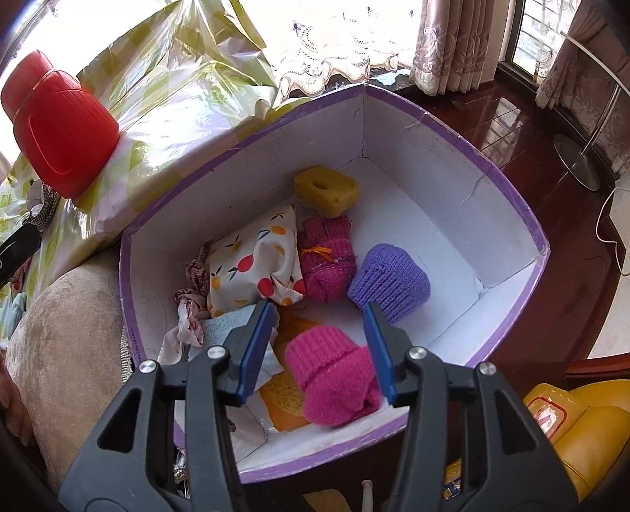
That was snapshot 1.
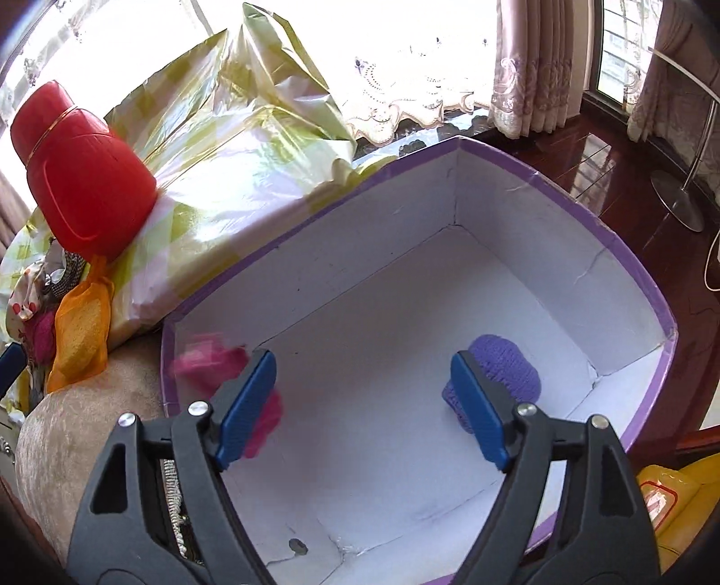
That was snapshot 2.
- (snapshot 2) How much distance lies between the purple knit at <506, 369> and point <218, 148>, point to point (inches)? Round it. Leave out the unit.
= 14
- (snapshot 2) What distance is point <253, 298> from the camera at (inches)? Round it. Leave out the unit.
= 9
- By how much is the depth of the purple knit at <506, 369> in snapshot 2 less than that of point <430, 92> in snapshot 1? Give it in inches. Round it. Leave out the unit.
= 29
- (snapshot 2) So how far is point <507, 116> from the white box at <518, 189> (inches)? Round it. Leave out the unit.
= 39
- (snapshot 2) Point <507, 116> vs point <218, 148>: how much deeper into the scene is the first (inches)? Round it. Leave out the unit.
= 23
